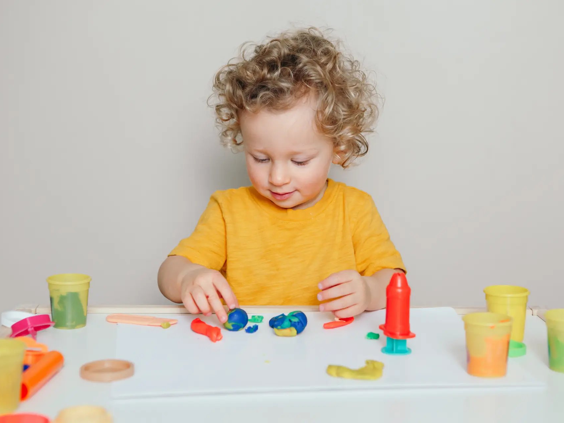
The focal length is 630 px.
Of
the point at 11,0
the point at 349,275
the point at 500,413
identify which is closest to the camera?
the point at 500,413

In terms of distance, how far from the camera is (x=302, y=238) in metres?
1.27

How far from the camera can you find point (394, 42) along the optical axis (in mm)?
1541

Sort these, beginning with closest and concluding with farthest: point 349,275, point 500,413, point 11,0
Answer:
point 500,413
point 349,275
point 11,0

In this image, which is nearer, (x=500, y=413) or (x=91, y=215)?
(x=500, y=413)

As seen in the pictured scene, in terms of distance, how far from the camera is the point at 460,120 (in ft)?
5.16

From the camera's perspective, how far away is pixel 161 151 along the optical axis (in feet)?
5.07

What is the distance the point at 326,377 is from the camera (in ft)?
2.27

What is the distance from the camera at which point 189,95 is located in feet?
5.03

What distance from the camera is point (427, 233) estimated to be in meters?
1.62

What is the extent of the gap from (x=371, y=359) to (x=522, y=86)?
1.07m

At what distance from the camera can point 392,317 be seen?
30.5 inches

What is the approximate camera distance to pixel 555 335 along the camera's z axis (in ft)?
2.38

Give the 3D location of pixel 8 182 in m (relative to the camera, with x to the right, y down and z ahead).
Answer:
(-0.67, -0.07, 1.54)

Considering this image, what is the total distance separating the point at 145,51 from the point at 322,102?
1.90ft

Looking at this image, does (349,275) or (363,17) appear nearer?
(349,275)

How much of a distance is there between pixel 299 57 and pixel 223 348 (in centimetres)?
61

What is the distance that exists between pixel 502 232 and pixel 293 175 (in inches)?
29.4

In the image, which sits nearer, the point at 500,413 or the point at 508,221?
the point at 500,413

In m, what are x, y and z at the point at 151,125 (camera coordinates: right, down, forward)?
(-0.32, -0.21, 1.54)

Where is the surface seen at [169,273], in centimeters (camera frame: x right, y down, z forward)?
(-19, 11, 107)

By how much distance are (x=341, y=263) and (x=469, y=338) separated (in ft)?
1.82

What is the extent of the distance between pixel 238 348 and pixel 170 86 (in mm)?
905
